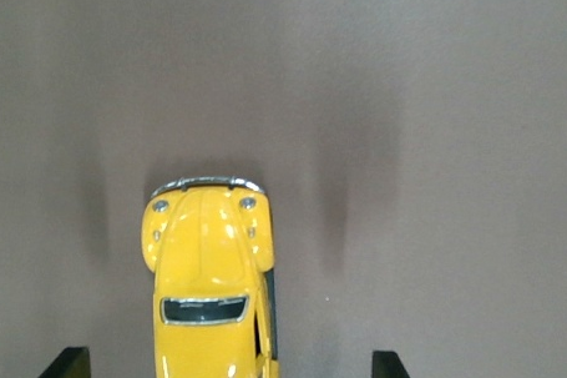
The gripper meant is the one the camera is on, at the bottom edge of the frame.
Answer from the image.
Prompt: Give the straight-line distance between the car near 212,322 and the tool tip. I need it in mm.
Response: 20 mm

